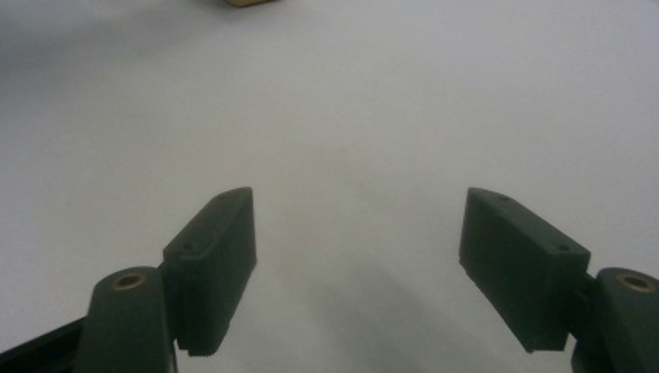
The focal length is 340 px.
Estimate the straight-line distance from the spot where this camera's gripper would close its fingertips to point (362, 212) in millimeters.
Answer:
41

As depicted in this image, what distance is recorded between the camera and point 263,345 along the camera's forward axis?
11.8 cm

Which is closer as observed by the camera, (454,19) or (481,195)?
(481,195)

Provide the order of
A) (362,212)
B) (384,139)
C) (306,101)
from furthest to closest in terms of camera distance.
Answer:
1. (306,101)
2. (384,139)
3. (362,212)

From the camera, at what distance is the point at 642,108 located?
194 millimetres

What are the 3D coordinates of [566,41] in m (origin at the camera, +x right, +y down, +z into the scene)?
(0.171, -0.105, 0.240)

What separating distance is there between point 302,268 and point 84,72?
0.676 feet

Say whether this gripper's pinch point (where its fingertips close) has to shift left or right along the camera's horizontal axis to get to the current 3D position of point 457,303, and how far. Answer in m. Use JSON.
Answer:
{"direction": "right", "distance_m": 0.040}

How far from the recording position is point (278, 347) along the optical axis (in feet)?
0.39

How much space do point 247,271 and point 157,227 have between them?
0.08m

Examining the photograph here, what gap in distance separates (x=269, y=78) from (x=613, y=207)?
0.643 feet

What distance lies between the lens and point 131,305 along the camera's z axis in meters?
0.06

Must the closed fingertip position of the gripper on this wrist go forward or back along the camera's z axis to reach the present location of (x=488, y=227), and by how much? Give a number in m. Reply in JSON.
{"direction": "back", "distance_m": 0.027}

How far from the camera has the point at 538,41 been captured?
0.24m

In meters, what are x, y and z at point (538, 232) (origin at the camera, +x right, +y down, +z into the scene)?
(0.046, 0.010, 0.074)

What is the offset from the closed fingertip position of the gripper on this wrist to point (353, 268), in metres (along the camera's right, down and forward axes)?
(0.001, 0.024, 0.024)

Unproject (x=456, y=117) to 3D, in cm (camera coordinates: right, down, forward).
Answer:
(7.3, -4.0, 19.2)

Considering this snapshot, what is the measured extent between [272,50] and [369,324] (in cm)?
19.4

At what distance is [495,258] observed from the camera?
0.274ft

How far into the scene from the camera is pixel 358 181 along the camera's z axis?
0.536 ft

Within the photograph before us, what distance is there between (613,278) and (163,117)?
0.21 meters

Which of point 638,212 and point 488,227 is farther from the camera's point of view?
point 638,212

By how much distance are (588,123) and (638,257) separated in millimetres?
83

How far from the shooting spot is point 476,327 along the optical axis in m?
0.12

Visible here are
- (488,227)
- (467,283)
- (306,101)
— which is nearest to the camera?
(488,227)

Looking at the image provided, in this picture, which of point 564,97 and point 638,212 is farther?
point 564,97

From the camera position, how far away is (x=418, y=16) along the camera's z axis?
26.6 centimetres
